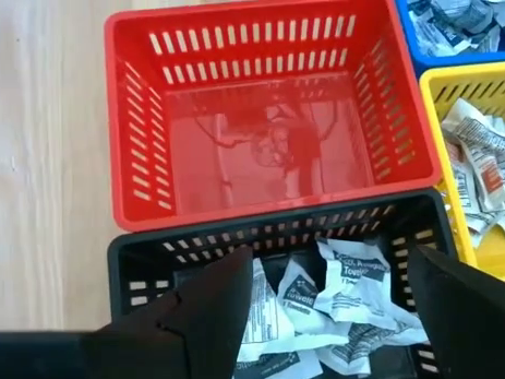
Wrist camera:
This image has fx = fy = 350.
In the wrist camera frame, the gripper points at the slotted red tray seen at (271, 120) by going up.
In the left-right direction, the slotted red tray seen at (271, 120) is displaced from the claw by 26 millimetres to the left.
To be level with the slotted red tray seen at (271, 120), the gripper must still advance 136 millimetres.
